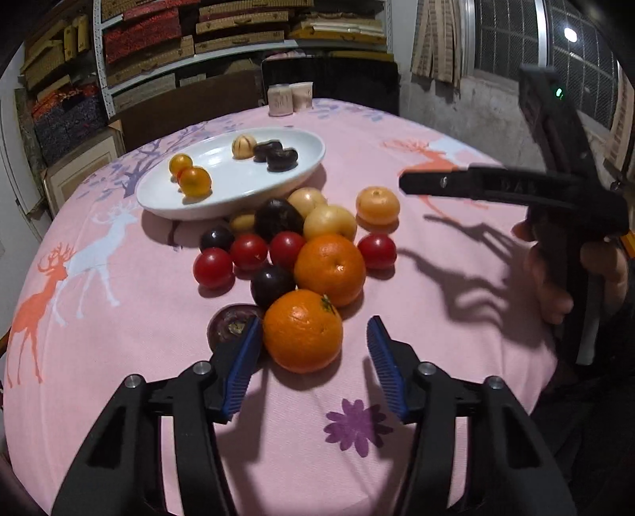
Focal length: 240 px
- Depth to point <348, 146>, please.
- 37.7 cm or so.
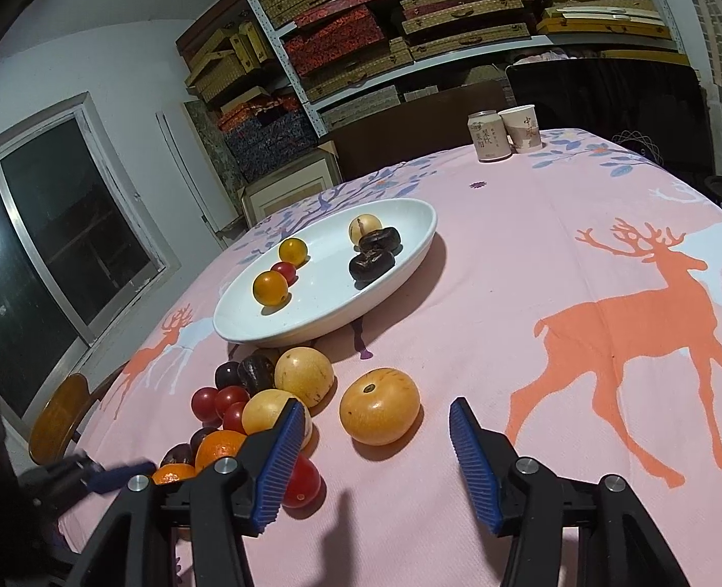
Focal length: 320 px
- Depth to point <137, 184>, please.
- 121.2 cm or so.
